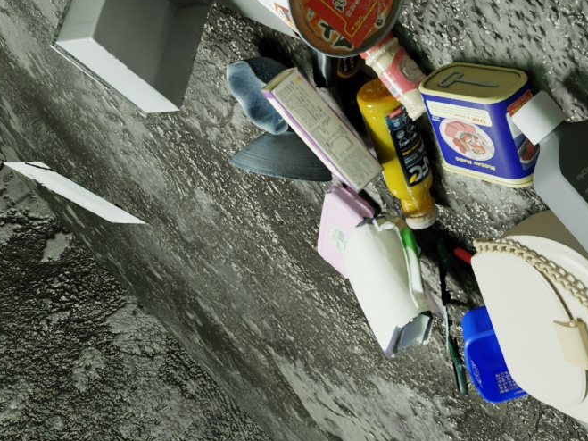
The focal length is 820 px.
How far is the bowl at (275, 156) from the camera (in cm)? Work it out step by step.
Edges: (230, 161), (330, 171)
Actual size ≈ 13.3 cm
Size in pixels = √((330 - 230)² + (171 - 161)²) = 100 px
Depth = focal length × actual size / size in pixels = 820 × 13.3 / 100 = 109.1 cm
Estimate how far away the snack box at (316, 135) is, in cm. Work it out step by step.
Edges: (278, 74), (371, 183)
Actual size ≈ 15.9 cm
Size in pixels = √((371 - 278)² + (183 - 74)²) = 143 px
Depth = focal length × actual size / size in pixels = 820 × 15.9 / 143 = 91.2 cm
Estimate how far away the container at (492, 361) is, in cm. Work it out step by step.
Edges: (464, 314), (505, 401)
Actual size ≈ 11.4 cm
Size in pixels = √((505 - 464)² + (401 - 314)²) = 96 px
Depth = focal length × actual size / size in pixels = 820 × 11.4 / 96 = 97.4 cm
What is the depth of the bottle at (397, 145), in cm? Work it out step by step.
Edges: (374, 79), (426, 228)
Actual size ≈ 17.5 cm
Size in pixels = √((426 - 374)² + (228 - 79)²) = 158 px
Depth = focal length × actual size / size in pixels = 820 × 17.5 / 158 = 90.8 cm
